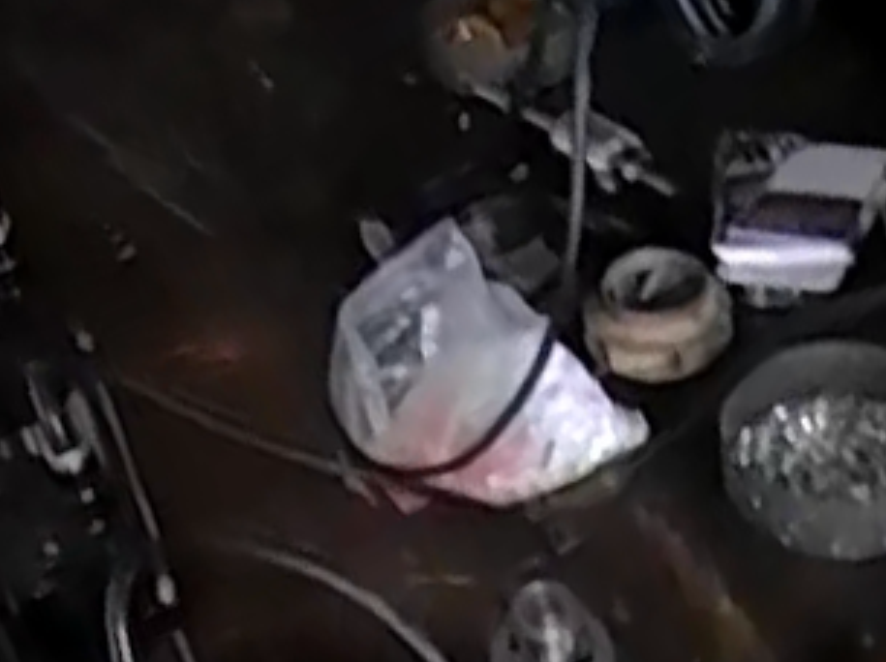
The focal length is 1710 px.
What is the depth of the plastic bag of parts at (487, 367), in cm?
96.5
